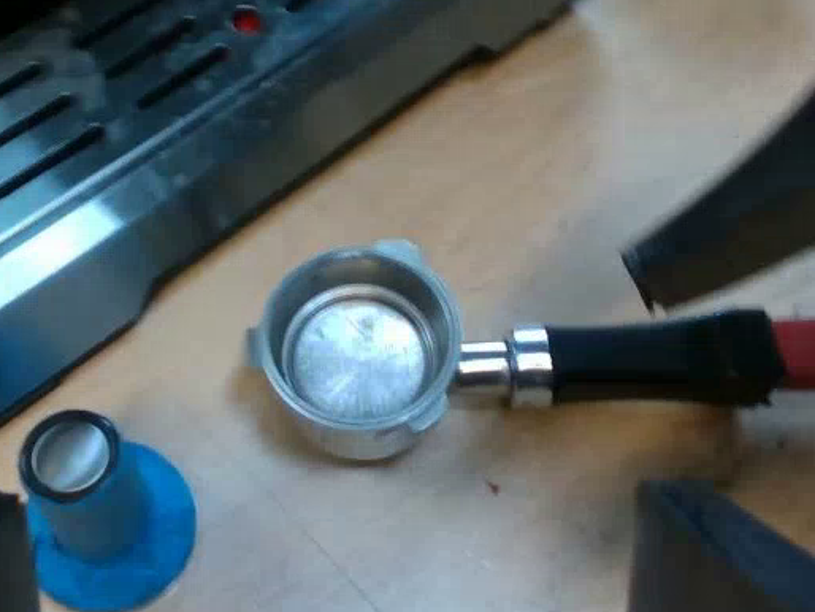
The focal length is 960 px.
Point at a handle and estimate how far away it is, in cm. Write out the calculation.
Location: (717, 359)
Edges: (552, 358), (779, 358)
Size in pixels = 779 - 552 = 227 px
Real size ≈ 6.8 cm
Distance = focal length * real size / size in pixels = 960 * 6.8 / 227 = 28.8 cm
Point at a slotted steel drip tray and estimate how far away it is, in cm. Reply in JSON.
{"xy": [42, 118], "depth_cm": 29.2}
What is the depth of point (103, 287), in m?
0.29
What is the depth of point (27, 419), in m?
0.31
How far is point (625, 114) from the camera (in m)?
0.37
